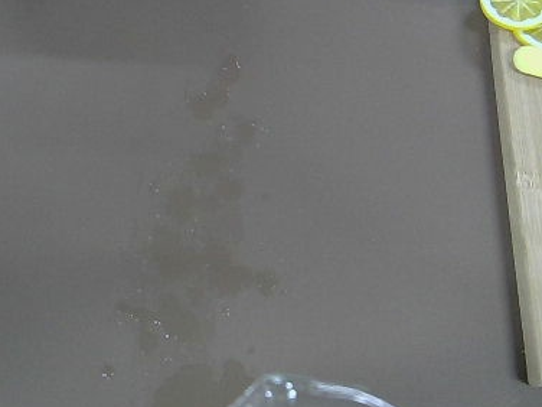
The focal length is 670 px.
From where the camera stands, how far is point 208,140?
0.506 metres

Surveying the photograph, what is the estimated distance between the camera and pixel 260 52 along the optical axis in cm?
53.6

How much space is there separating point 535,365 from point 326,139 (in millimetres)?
215

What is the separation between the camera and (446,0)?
0.563m

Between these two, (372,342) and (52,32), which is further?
(52,32)

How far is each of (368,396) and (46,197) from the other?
26.6cm

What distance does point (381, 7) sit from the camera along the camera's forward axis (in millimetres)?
557

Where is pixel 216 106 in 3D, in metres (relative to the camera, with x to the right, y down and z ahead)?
(-0.042, -0.076, 0.517)

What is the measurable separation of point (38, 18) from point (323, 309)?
12.83 inches

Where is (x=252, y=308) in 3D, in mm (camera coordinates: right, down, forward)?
(-13, 72, 463)

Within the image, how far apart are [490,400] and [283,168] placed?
215mm

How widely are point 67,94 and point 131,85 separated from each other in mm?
50

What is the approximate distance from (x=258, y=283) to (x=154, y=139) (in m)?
0.136

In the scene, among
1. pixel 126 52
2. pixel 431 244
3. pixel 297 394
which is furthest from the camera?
pixel 126 52

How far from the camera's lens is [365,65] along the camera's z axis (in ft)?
1.760

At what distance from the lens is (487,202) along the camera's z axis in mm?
501

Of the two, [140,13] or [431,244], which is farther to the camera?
[140,13]

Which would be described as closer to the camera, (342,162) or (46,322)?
(46,322)

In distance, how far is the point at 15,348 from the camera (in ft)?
1.454

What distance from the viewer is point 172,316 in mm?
457

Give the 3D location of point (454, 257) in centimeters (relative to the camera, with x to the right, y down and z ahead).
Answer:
(13.2, 3.9, 48.4)

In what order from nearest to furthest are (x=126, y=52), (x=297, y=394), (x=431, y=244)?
1. (x=297, y=394)
2. (x=431, y=244)
3. (x=126, y=52)

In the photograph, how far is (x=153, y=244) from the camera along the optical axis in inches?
18.68
